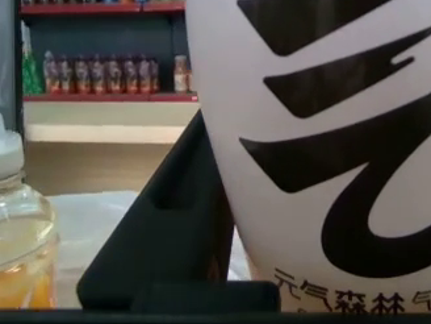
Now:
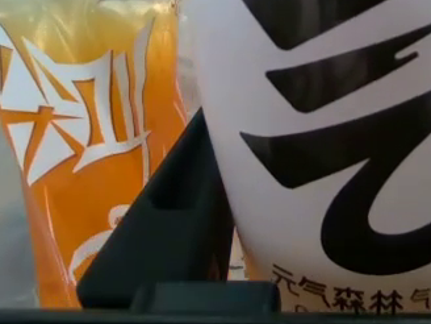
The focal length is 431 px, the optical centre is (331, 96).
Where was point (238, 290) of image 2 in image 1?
on the gripper
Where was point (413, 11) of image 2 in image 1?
moved
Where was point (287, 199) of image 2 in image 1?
moved
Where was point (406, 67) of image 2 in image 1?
moved
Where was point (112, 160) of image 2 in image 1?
out of view
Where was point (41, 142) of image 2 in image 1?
out of view
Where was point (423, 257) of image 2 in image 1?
on the gripper
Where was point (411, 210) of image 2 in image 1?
moved
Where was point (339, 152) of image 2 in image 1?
on the gripper
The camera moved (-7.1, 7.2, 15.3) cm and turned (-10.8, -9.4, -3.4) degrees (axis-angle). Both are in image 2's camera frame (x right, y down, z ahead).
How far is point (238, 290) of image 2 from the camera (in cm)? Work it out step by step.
In image 1: it moves with the camera, so can't triangulate
Depth ≈ 6.1 cm
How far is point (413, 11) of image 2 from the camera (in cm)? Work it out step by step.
In image 1: it moved, so can't triangulate
Depth ≈ 5.8 cm
